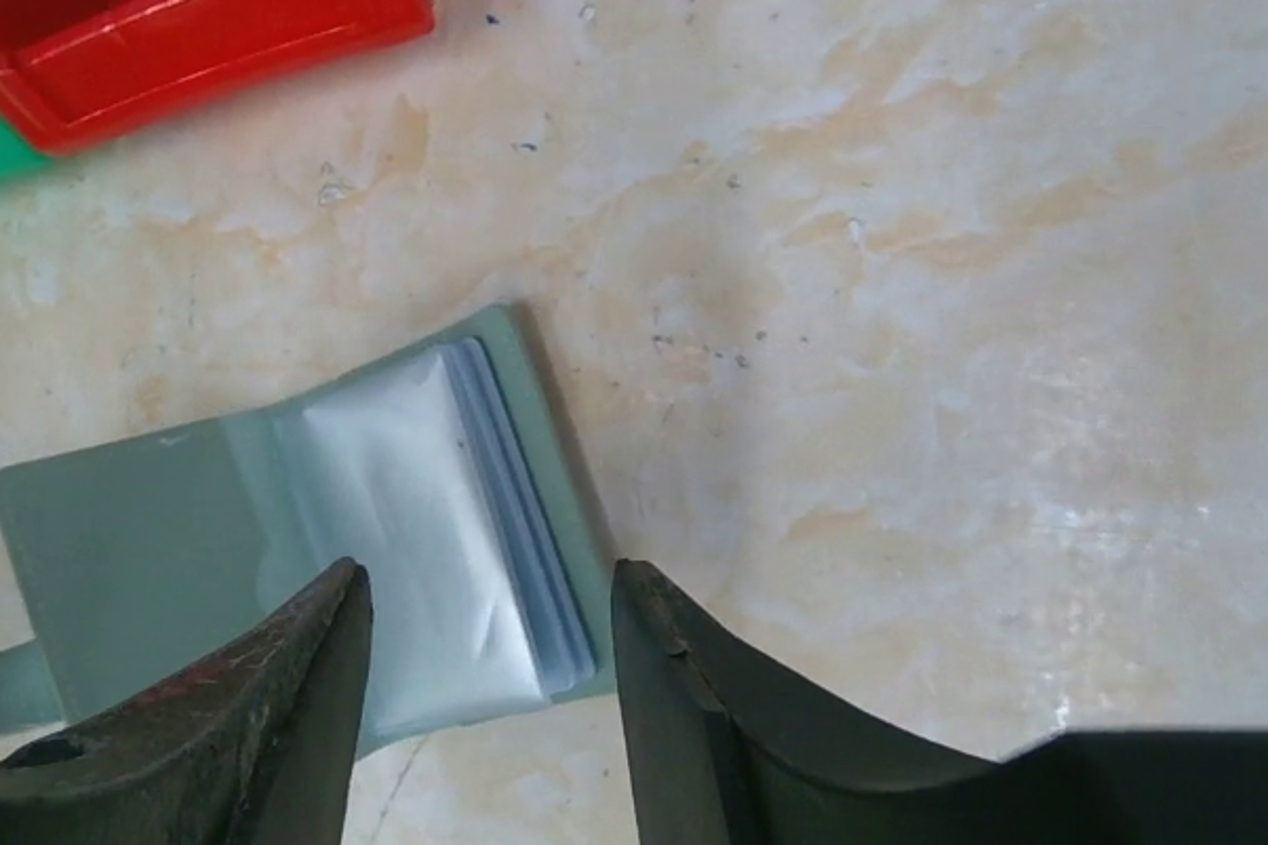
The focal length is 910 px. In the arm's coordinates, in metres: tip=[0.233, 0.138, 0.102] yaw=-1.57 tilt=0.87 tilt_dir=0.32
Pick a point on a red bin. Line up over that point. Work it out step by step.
Red bin: at (93, 47)
Going straight down, the gripper lands at: (625, 511)
Gap right in the picture ≈ -0.123 m
Gap up in the picture ≈ 0.115 m
Picture right, in the arm's axes = (cos(yaw), sin(yaw)) = (cos(-1.57), sin(-1.57)) = (0.001, -1.000)
Picture up, in the arm's axes = (-sin(yaw), cos(yaw)) = (1.000, 0.001)
Move = gap right × picture right + gap up × picture up = -0.123 × (0.001, -1.000) + 0.115 × (1.000, 0.001) = (0.115, 0.123) m
Goal = tip + move = (0.233, 0.138) + (0.115, 0.123) = (0.348, 0.261) m
Length of the move = √(0.115² + 0.123²) = 0.168 m
Lined up already (within 0.02 m)? 0.168 ≥ 0.02, so no
